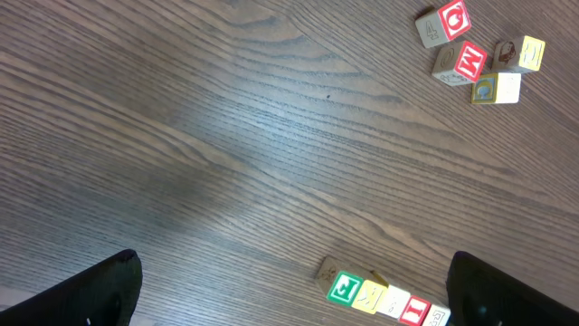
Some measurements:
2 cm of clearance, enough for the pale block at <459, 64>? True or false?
False
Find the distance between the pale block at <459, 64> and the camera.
About 27.3 cm
